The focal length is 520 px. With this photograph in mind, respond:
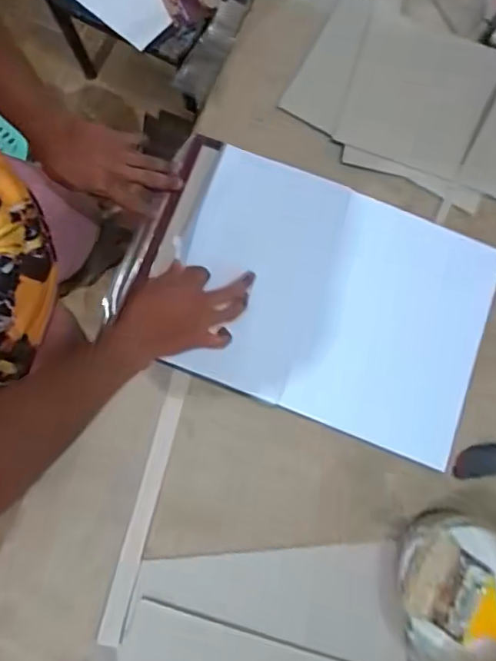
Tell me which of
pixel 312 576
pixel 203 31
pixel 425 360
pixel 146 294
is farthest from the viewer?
pixel 203 31

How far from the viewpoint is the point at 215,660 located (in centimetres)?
64.9

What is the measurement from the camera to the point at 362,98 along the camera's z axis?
629 mm

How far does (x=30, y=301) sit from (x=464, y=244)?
0.511 metres

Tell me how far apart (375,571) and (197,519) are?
0.839 feet

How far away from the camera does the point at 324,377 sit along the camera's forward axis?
65.0cm

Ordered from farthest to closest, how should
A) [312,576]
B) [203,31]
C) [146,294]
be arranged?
[203,31]
[312,576]
[146,294]

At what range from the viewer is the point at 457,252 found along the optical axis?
2.114 ft

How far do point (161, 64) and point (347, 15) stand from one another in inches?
38.68

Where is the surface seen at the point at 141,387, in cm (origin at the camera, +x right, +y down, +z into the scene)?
(-12.7, 5.5, 66.1)

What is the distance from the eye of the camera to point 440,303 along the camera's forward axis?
0.652 meters

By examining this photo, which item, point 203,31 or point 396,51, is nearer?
point 396,51

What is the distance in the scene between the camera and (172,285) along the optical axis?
0.595 meters

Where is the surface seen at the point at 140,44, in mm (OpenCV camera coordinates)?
(-220, -587, 950)

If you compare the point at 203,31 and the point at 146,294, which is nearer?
the point at 146,294

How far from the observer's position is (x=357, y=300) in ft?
2.135

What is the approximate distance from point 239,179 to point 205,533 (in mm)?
409

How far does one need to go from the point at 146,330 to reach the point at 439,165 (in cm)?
43.0

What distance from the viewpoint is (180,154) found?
2.100ft

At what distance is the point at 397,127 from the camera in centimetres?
64.0

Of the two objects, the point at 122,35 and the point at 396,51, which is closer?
the point at 396,51

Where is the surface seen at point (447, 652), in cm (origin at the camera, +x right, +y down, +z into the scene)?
(20.4, 30.8, 61.9)

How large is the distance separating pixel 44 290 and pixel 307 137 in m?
0.374
